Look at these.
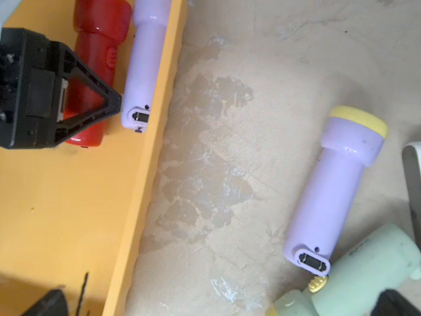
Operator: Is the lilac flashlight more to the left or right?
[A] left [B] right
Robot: [B] right
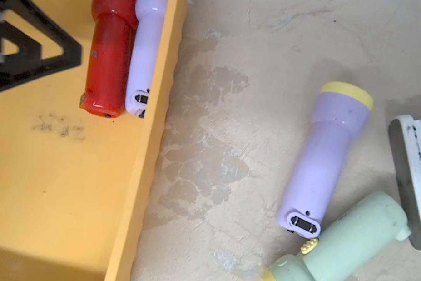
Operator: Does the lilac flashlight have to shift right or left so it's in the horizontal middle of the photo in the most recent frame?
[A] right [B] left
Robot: [B] left
